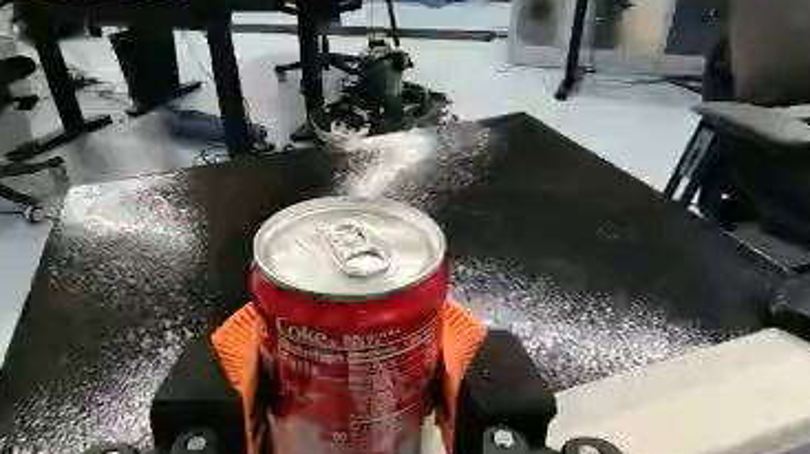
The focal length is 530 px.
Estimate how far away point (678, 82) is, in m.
3.11
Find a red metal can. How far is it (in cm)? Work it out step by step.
Position in the image: (356, 448)
Opposite edges: (265, 368), (435, 368)
Apparent span = 435 − 265 = 170 px
Physical span ≈ 4.9 cm
Depth = focal length × physical span ÷ apparent span = 530 × 4.9 ÷ 170 = 15.3 cm
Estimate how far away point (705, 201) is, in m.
1.22
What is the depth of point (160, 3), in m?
1.57
